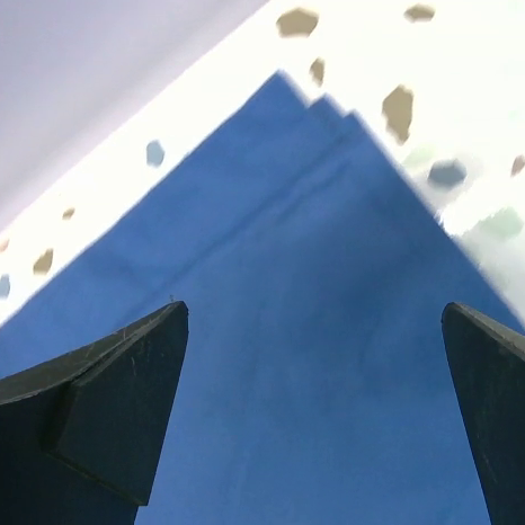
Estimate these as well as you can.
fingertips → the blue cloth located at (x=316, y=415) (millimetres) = 88
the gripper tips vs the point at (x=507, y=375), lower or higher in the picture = higher
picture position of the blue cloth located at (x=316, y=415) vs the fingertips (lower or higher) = lower
